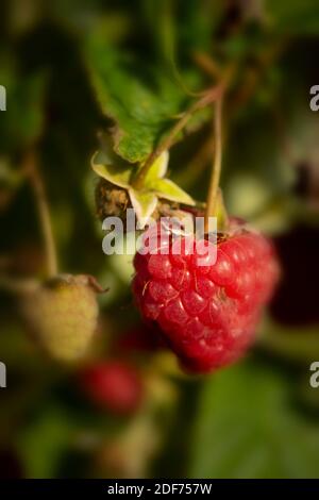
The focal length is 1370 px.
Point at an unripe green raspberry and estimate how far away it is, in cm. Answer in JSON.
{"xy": [63, 315], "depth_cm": 20.2}
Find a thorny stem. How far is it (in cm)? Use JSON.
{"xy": [215, 165], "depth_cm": 18.7}
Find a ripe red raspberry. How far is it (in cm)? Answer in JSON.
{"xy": [206, 294], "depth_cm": 18.9}
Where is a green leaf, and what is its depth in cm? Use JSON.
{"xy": [136, 98], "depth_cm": 21.3}
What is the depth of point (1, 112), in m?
0.238
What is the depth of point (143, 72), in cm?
22.7
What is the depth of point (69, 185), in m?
0.243
